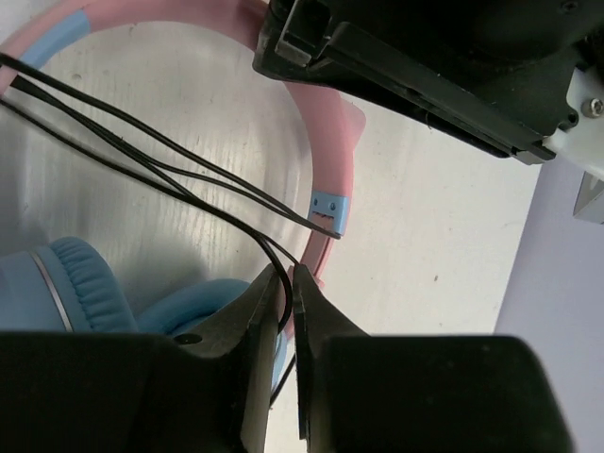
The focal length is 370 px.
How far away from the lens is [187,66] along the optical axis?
184 mm

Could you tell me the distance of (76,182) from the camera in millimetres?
166

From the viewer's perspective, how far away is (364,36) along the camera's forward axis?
87mm

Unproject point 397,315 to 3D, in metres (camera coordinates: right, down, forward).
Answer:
(0.096, 0.084, 0.371)

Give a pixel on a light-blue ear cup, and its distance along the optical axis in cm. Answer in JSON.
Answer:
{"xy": [85, 274], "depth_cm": 11.6}

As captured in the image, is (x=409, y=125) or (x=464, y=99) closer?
(x=464, y=99)

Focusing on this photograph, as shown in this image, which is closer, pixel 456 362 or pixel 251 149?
pixel 456 362

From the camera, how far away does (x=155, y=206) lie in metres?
0.191

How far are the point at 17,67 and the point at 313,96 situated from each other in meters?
0.121

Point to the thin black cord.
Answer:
[185,173]

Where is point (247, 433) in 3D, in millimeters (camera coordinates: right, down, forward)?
(-12, 44, 80)

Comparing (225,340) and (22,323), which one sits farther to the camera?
(22,323)

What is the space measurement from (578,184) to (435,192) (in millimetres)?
272

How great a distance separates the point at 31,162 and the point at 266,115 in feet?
0.395

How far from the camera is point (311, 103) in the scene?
7.47 inches

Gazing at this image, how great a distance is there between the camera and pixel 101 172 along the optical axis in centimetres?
17.1

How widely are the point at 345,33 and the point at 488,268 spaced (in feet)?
1.546

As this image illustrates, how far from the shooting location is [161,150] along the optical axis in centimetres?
18.6

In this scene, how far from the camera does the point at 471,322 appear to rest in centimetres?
49.5
